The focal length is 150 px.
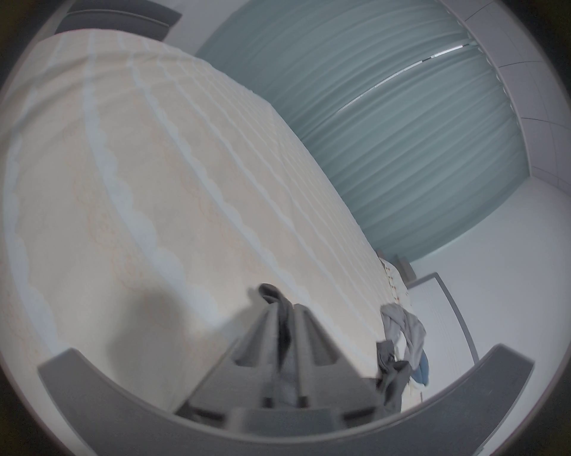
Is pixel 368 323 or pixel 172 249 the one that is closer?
pixel 172 249

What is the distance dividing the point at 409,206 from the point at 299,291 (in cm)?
154.0

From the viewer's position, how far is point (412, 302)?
1.046 m

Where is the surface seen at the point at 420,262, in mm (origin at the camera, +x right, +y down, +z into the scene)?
(1474, 376, 1312)

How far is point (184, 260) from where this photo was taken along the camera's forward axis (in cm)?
8.6

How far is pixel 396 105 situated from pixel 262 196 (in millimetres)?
1470

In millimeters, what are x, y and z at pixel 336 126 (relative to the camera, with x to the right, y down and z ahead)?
(417, -823, 1072)

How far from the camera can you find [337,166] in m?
1.217

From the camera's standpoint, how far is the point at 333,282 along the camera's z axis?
237 mm

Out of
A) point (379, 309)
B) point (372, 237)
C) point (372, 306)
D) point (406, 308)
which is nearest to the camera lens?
point (372, 306)

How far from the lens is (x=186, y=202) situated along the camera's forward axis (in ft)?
0.344

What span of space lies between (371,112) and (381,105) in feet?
0.360

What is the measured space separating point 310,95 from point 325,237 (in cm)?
129.9

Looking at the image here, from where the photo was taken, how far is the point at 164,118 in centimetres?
11.5

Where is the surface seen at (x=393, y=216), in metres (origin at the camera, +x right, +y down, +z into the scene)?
(1.021, -0.106, 1.256)

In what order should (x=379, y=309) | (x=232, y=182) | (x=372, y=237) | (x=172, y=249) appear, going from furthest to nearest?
(x=372, y=237) → (x=379, y=309) → (x=232, y=182) → (x=172, y=249)

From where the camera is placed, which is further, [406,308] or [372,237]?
[372,237]

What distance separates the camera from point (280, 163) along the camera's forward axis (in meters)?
0.326

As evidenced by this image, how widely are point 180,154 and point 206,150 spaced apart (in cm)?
3.7

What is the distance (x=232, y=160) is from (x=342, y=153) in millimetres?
1239

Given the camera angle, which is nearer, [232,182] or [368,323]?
[232,182]

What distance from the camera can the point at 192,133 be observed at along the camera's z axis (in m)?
0.142

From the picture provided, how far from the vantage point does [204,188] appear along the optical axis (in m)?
0.126
